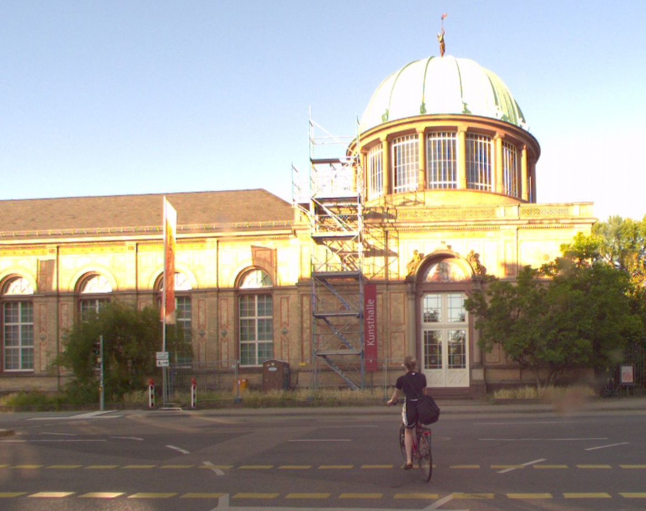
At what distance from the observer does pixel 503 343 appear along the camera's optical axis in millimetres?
23648

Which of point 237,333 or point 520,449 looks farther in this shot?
point 237,333

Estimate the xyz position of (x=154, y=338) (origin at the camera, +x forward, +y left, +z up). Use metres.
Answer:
(29.09, 8.17, -4.23)

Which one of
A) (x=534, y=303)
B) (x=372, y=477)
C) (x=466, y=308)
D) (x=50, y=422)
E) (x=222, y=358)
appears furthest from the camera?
(x=222, y=358)

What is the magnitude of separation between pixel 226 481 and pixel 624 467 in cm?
603

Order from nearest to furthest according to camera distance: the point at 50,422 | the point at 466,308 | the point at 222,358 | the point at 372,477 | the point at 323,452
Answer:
1. the point at 372,477
2. the point at 323,452
3. the point at 50,422
4. the point at 466,308
5. the point at 222,358

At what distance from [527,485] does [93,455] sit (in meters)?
8.85

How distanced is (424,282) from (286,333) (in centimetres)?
846

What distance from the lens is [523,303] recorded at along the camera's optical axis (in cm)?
2306

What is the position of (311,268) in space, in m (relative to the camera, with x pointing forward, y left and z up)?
(28.96, 0.42, -0.72)

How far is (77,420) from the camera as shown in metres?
24.1

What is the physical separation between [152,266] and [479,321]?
1967 centimetres

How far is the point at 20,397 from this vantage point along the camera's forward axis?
29174mm

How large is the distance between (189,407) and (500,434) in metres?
17.3

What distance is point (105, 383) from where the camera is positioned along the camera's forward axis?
27.9m

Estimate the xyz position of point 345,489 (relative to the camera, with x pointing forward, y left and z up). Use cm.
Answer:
(677, -27, -300)

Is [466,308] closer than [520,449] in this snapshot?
No

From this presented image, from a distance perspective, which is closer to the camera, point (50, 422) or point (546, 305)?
point (50, 422)

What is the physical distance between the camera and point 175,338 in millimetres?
29181

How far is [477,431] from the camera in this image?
41.8ft

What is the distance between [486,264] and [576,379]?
7961mm

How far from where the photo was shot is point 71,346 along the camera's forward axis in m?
28.8

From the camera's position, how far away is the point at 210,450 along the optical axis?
446 inches
